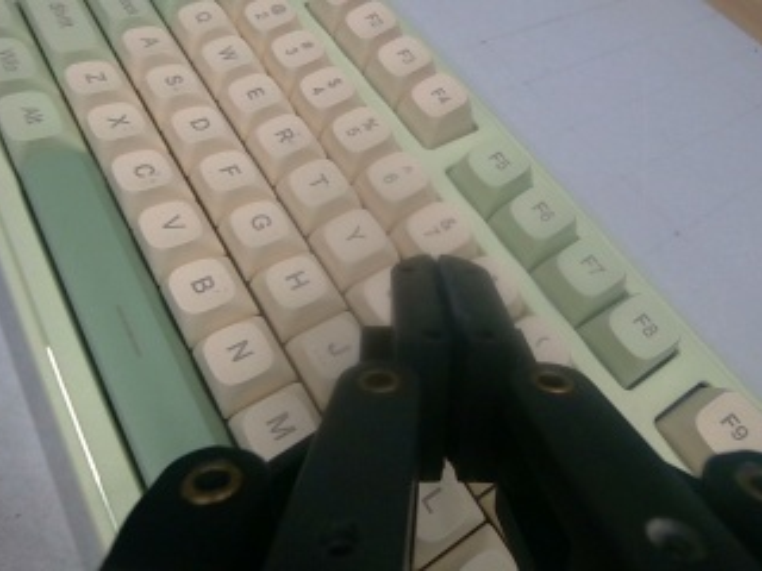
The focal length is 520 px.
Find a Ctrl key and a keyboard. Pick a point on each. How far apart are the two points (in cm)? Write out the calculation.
Ctrl key: at (713, 424), depth ≈ 11.2 cm
Keyboard: at (229, 148), depth ≈ 13.9 cm
Difference across the image ≈ 13.3 cm
Depth difference = 13.9 - 11.2 = 2.7 cm
Straight-line distance = √(difference across the image² + depth difference²) = √(13.3² + 2.7²) = 13.6 cm
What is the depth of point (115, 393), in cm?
10.4
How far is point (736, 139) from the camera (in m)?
0.228
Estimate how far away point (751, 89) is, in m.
0.249
